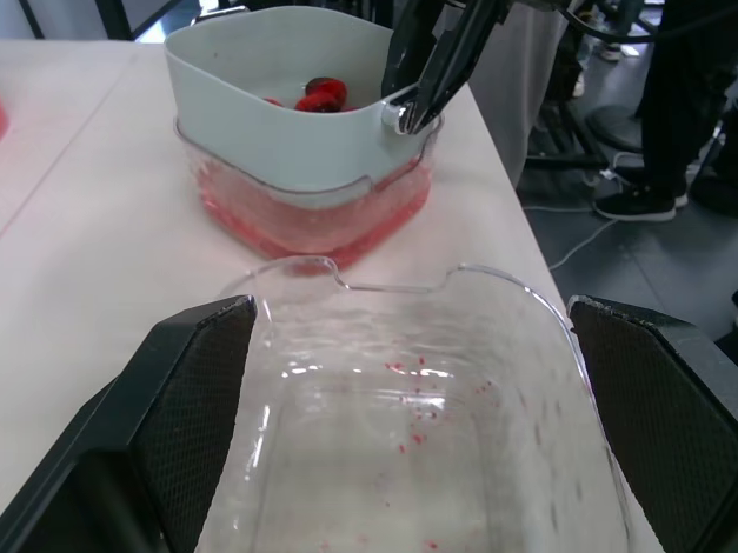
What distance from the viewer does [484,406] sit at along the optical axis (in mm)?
255

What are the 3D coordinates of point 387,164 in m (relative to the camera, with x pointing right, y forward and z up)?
(0.011, 0.279, 0.067)

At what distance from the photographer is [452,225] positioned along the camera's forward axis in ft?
1.227

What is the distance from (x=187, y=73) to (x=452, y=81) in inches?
5.83

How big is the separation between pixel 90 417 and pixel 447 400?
0.224 m

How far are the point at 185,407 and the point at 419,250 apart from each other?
11.60 inches

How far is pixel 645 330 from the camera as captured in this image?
0.246 ft

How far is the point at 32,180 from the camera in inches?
15.47

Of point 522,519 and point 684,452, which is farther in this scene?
point 522,519

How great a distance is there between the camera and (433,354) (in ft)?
0.915

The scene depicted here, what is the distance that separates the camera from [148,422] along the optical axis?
0.190 ft

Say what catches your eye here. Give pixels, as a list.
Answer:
- white colander [287,135]

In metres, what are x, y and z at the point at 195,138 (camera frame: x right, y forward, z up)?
(-0.111, 0.295, 0.088)

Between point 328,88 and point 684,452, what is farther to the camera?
point 328,88

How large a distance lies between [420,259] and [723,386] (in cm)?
28.3

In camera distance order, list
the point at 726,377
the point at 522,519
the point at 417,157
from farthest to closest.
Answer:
1. the point at 417,157
2. the point at 522,519
3. the point at 726,377

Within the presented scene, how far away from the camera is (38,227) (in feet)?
1.167

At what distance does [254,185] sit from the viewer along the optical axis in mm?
279
